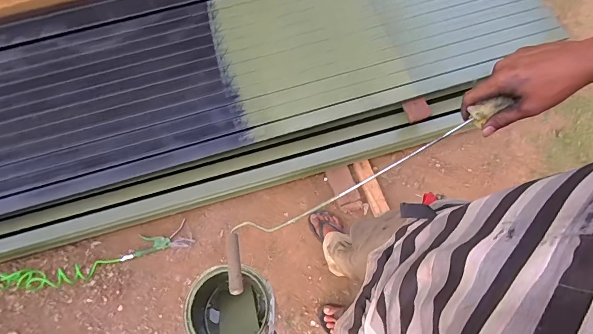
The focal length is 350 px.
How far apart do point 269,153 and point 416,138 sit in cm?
59.7

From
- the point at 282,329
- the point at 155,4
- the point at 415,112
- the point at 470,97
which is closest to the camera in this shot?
the point at 470,97

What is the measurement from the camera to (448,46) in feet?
4.633

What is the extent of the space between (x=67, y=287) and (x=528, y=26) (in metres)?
2.120

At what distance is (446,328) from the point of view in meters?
0.282

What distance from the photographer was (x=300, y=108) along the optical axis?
1366mm

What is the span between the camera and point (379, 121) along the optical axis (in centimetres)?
140.1

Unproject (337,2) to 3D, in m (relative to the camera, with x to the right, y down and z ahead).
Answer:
(0.173, -0.693, 1.496)

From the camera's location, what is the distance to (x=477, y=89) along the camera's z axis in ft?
1.541

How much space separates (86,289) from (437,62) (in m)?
1.604

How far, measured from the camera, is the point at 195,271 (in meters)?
1.352

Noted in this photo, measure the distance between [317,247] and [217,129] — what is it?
0.583 m

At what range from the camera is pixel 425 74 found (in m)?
1.368

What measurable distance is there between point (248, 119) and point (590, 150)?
1.470 meters

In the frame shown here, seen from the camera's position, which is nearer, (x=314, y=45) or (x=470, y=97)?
(x=470, y=97)

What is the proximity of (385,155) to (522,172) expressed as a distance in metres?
0.587

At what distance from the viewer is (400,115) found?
1.396 metres

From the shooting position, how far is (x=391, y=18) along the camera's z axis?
4.769 feet

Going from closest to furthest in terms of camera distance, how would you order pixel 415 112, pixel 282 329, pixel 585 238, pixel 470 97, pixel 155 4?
pixel 585 238
pixel 470 97
pixel 282 329
pixel 415 112
pixel 155 4

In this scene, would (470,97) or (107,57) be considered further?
(107,57)

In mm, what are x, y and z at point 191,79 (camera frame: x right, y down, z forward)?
(-411, -343, 1388)

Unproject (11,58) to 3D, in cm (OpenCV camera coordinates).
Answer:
(-119.7, -45.5, 149.2)

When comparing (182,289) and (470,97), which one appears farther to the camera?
(182,289)
